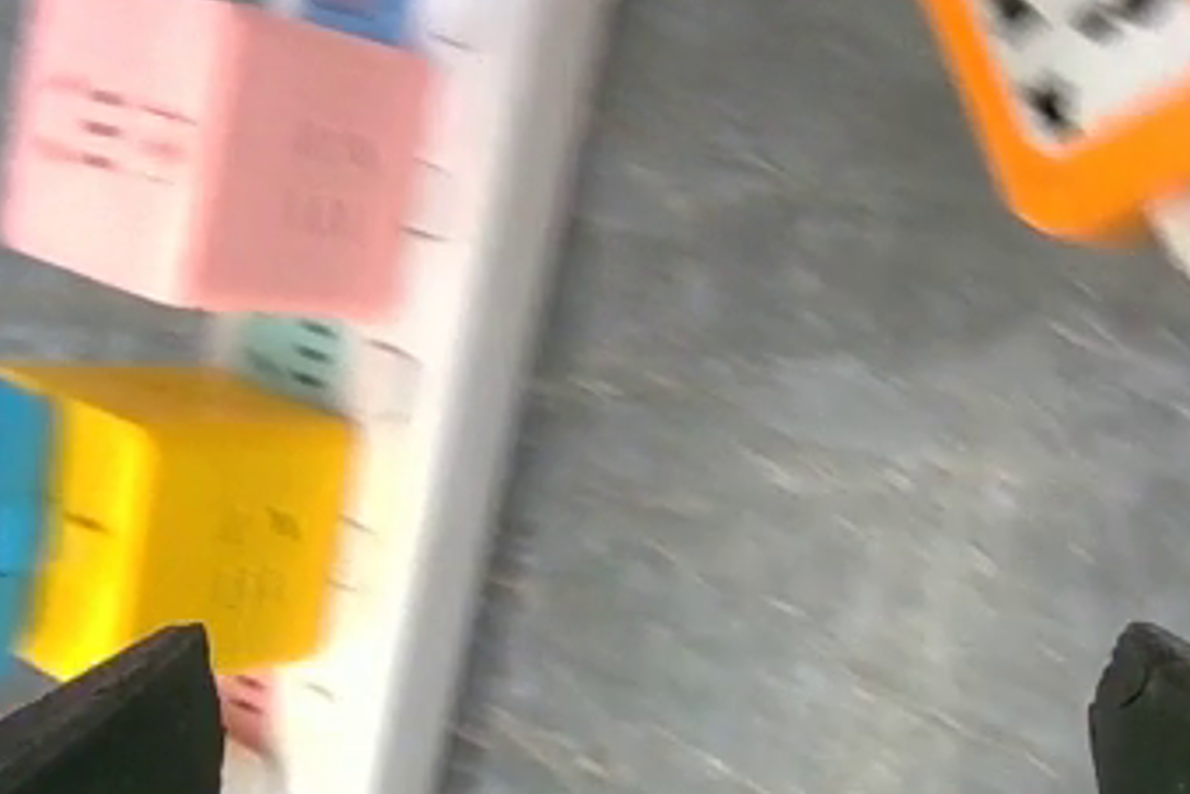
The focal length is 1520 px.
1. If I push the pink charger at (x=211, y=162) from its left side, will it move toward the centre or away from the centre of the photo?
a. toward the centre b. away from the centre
a
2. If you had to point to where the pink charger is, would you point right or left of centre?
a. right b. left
b
